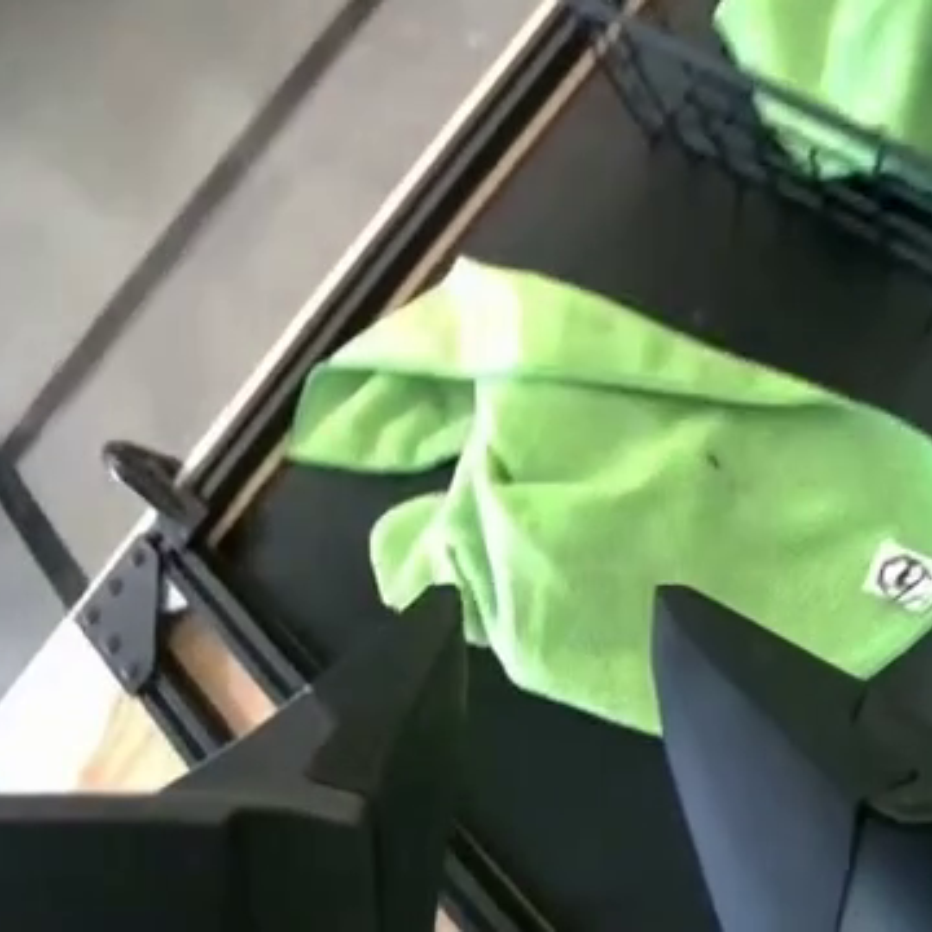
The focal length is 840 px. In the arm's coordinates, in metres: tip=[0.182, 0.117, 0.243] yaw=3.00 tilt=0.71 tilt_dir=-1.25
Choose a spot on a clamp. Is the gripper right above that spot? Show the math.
Clamp: at (143, 609)
Going straight down, the gripper lands at: (736, 681)
Error right in the picture ≈ -0.288 m
Error up in the picture ≈ 0.038 m
Picture right, in the arm's axes = (cos(yaw), sin(yaw)) = (cos(3.00), sin(3.00)) = (-0.990, 0.141)
Picture up, in the arm's axes = (-sin(yaw), cos(yaw)) = (-0.141, -0.990)
Move = error right × picture right + error up × picture up = -0.288 × (-0.990, 0.141) + 0.038 × (-0.141, -0.990) = (0.280, -0.078) m
Goal = tip + move = (0.182, 0.117) + (0.280, -0.078) = (0.462, 0.039) m
Distance to move = √(0.280² + (-0.078)²) = 0.291 m
Lined up (within 0.02 m)? 0.291 ≥ 0.02, so no
